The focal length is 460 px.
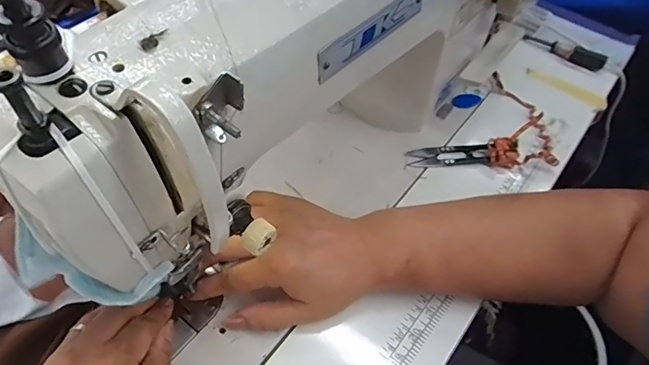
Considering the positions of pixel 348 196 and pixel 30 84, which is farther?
pixel 348 196

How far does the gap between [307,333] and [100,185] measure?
21.7cm

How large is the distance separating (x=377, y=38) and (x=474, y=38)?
26.1cm

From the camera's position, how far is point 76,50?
20.6 cm

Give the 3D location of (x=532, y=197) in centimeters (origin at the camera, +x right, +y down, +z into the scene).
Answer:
(17.1, 1.2, 37.9)

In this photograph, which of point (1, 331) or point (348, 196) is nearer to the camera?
point (1, 331)

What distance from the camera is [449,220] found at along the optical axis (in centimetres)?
36.6

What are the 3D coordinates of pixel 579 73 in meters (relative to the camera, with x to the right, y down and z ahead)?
(0.301, -0.129, 0.545)

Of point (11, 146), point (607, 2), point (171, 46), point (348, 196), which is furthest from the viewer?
point (607, 2)

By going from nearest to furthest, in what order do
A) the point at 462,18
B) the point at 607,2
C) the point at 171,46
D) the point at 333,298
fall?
the point at 171,46, the point at 333,298, the point at 462,18, the point at 607,2

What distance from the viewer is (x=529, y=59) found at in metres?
0.559

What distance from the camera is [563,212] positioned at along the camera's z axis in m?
0.355

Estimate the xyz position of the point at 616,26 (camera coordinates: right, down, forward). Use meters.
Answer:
(0.373, -0.200, 0.590)

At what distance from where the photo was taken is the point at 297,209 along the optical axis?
1.201ft

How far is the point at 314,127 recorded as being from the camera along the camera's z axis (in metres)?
0.477

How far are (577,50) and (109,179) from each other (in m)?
0.545

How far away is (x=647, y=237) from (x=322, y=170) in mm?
265

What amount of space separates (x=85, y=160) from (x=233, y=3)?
0.354 feet

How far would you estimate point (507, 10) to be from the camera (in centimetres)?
41.8

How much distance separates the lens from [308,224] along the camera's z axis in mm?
356

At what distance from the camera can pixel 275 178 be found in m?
0.438

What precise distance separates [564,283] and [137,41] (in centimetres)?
33.0

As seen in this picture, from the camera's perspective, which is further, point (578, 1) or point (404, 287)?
point (578, 1)
